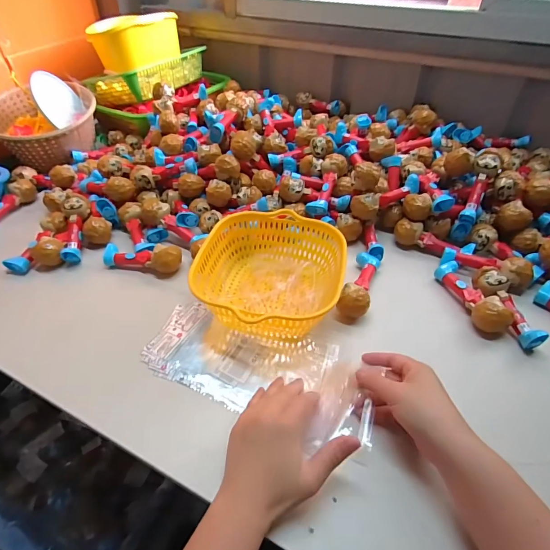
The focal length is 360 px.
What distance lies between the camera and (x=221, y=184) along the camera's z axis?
62.6 centimetres

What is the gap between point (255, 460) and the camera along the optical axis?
1.068 ft

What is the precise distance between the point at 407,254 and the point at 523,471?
1.092 feet

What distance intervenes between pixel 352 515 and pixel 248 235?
395mm

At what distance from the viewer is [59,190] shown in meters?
0.676

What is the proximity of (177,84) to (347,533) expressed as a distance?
3.222 feet

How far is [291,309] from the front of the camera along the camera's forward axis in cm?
51.1

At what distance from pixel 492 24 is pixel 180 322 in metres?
0.794

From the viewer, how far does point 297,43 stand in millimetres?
907

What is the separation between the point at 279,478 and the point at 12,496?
0.716 m

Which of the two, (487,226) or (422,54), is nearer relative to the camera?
(487,226)

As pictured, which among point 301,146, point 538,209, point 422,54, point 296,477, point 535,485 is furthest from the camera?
point 422,54

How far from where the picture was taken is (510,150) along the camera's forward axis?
78.7 cm

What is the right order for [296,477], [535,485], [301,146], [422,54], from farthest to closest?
1. [422,54]
2. [301,146]
3. [535,485]
4. [296,477]

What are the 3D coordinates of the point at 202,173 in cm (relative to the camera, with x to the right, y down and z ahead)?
(-13.7, -19.2, 66.9)

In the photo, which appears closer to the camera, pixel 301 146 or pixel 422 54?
pixel 301 146

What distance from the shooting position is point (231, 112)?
2.377 feet

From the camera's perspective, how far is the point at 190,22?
0.914 m

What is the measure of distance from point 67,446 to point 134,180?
594mm

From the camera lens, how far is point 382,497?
14.64 inches

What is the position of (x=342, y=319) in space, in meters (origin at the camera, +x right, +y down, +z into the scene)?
(0.095, 0.063, 0.505)

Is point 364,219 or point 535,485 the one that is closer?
point 535,485

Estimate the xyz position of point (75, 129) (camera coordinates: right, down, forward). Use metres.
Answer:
(-0.428, -0.311, 0.755)
